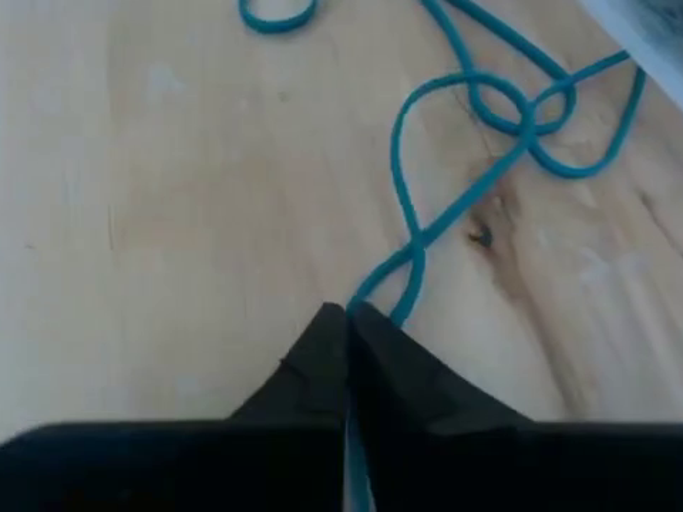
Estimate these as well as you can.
- Where along the depth axis is the surface at column 336, row 121, counting from the camera?
A. 2cm
B. 4cm
C. 7cm
D. 12cm
- D. 12cm
- Estimate the distance that separates the surface at column 613, row 242 and the surface at column 649, row 332. A rough figure will do.
- 2cm
- How far is the surface at column 282, row 54 to the surface at column 319, row 218?
A. 5cm
B. 3cm
- A. 5cm
- Camera-to-surface at column 19, row 172 range?
A. 17cm
B. 7cm
C. 11cm
- C. 11cm
- Quick sanity check: the surface at column 201, row 93 more than 7cm out from the camera?
A. Yes
B. No
- A. Yes
- I'd like the distance from the camera to the surface at column 319, row 218.
A. 5cm
B. 11cm
- B. 11cm
- What depth does the camera see the surface at column 649, row 332 at?
A. 16cm
B. 8cm
C. 11cm
- C. 11cm
